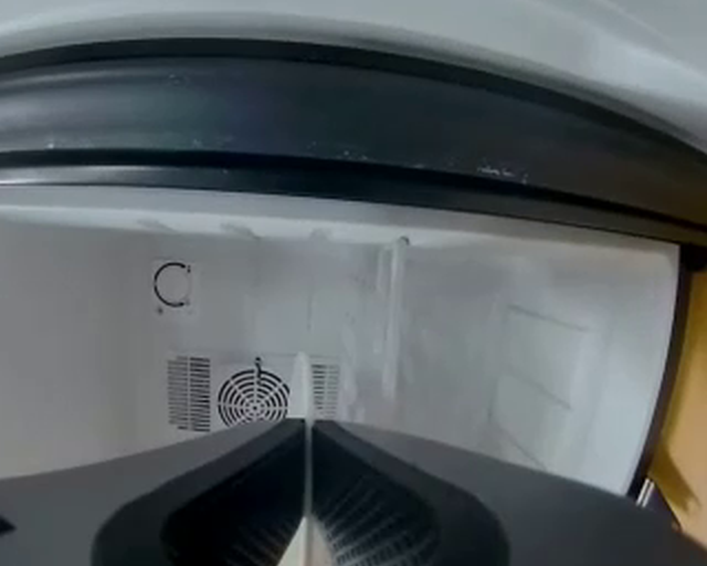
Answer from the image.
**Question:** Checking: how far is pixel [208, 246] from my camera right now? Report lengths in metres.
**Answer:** 0.305m

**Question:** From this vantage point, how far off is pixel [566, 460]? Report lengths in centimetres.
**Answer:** 23.6cm

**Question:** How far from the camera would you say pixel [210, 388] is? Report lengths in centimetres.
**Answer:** 32.7cm

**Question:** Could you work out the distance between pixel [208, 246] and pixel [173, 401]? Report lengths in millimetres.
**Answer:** 176mm

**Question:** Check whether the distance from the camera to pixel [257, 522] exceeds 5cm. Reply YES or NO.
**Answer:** YES

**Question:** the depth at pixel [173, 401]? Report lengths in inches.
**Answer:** 12.7in

